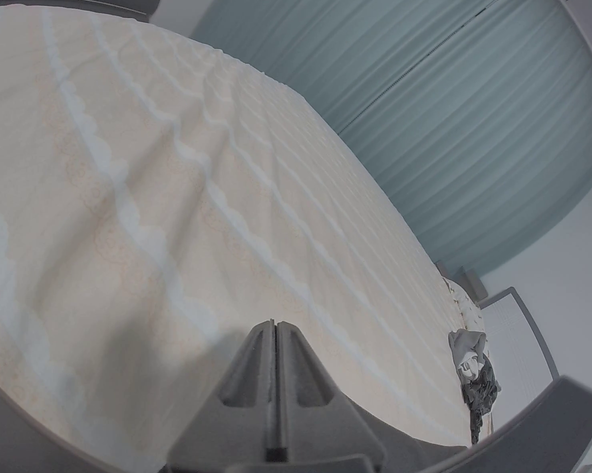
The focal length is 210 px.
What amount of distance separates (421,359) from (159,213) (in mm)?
439

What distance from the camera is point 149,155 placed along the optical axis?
122mm

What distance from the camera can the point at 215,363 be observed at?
0.10 m

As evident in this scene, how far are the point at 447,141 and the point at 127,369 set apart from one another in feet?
5.83

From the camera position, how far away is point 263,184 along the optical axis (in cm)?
22.5

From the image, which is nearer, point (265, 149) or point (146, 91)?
point (146, 91)

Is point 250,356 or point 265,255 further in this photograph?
point 265,255

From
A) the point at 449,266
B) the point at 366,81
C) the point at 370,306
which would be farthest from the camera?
the point at 449,266

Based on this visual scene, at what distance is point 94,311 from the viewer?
6.4 cm

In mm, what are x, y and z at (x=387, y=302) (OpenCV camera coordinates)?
(146, 106, 314)

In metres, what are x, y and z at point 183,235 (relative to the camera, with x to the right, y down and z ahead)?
(-0.072, 0.000, 0.120)

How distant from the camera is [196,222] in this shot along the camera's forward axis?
0.443ft

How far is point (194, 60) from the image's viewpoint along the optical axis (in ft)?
0.92

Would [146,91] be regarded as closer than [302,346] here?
No

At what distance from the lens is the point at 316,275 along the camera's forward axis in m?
0.21

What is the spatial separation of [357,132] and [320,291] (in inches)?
58.07

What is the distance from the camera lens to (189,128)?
6.88 inches

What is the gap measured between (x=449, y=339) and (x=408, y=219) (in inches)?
44.66

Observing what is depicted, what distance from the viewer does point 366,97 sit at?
1.24 m

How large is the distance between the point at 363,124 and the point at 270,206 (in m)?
1.45

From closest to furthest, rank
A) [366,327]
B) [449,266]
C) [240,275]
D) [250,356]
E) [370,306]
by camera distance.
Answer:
[250,356], [240,275], [366,327], [370,306], [449,266]

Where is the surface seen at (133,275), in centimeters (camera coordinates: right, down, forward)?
(-8.2, 2.2, 8.6)

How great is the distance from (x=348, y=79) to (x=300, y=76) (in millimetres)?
357
